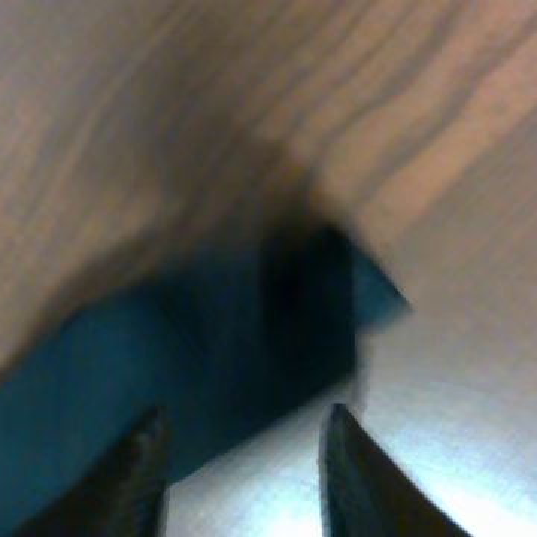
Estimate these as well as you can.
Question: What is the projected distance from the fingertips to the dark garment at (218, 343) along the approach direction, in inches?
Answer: 3.4 inches.

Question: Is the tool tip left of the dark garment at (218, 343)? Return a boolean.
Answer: False

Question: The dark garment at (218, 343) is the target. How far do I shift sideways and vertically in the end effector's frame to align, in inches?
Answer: Left by 0.4 inches; down by 1.4 inches.

